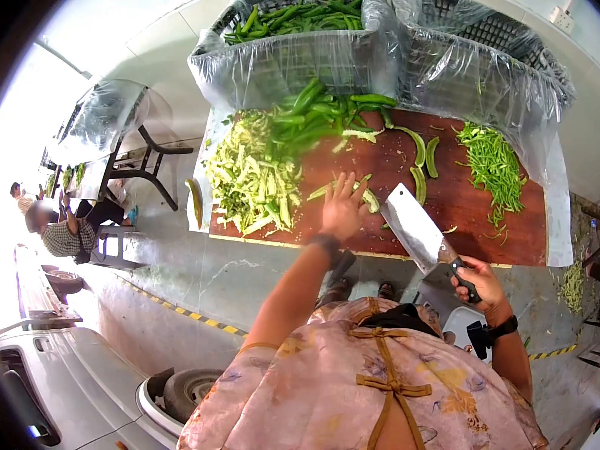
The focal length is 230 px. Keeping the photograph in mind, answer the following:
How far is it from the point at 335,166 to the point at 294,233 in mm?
190

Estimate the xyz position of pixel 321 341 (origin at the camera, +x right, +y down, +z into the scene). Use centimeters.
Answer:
(2.2, 13.4, 24.1)

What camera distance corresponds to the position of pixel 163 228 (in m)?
1.470

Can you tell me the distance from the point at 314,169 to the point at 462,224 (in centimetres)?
39.3

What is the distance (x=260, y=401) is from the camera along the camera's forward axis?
0.508ft

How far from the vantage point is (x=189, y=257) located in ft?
4.616

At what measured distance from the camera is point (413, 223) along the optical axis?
0.428 metres

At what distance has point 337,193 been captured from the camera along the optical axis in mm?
507

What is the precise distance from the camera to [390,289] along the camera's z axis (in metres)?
1.152

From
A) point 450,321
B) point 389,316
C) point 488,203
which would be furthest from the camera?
point 450,321

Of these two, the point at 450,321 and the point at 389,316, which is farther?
the point at 450,321

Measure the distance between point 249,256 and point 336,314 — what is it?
3.264 feet

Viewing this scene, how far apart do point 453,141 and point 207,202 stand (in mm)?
705

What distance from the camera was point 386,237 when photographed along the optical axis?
49.7cm

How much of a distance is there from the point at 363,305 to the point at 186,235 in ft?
4.495

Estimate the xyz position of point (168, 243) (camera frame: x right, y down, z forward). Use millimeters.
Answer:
(-953, 119, 1462)

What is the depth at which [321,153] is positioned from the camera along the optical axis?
55.9 cm

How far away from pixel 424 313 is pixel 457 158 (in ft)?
1.316

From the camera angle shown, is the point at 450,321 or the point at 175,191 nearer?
the point at 450,321

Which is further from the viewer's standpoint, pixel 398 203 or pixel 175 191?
pixel 175 191

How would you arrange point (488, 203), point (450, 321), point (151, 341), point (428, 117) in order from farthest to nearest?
point (151, 341), point (450, 321), point (428, 117), point (488, 203)

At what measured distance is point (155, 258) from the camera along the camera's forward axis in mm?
1474

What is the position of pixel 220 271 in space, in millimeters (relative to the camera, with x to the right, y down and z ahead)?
(-496, 280, 1349)
